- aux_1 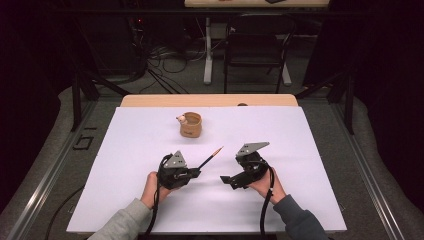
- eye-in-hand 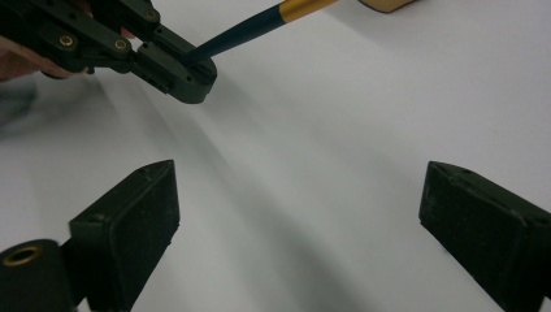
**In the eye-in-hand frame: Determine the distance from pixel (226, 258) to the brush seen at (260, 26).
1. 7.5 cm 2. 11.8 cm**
2

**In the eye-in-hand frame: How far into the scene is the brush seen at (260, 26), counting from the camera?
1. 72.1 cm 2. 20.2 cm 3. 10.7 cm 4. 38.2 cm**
3

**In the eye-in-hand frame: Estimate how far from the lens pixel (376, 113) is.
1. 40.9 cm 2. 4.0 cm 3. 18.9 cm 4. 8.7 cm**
3

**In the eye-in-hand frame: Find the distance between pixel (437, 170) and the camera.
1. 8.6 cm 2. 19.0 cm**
1

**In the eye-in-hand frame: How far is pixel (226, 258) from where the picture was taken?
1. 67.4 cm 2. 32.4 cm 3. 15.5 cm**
3

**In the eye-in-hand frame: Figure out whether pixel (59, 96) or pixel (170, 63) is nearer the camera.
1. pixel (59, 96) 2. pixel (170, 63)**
2

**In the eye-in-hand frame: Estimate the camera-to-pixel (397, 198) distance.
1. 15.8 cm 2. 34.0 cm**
1

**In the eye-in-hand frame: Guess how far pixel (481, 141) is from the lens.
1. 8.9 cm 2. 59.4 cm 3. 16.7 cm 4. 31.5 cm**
3

